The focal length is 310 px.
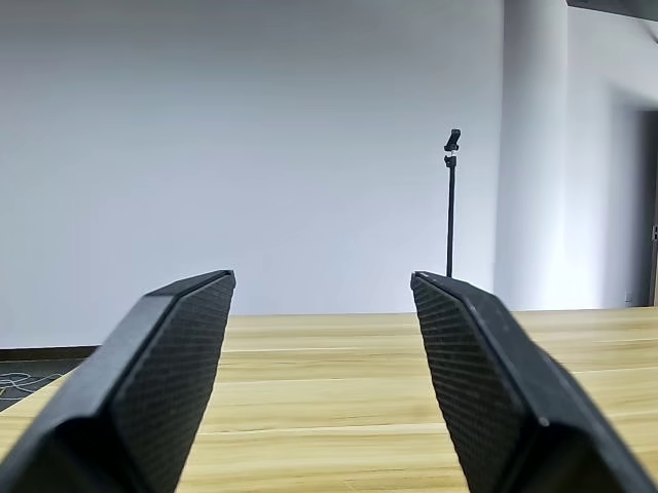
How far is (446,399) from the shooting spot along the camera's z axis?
0.260 feet

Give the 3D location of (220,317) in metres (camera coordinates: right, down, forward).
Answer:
(-0.032, 0.016, 0.091)

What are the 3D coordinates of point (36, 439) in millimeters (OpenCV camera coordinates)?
(-42, 25, 44)

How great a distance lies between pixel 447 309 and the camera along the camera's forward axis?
0.246 ft

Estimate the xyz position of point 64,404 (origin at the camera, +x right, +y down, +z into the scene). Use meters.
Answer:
(-0.042, 0.022, 0.049)

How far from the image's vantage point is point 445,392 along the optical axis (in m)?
0.080

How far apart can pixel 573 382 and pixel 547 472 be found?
0.016 m

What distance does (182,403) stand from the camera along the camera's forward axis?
7.0 centimetres

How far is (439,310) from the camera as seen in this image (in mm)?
79

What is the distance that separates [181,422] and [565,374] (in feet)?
0.261

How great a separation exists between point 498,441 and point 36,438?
76mm

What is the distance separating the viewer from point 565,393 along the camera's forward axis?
0.175 ft

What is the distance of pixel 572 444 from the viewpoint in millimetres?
48

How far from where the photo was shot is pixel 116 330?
63 mm

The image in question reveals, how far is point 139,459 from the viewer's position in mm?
56
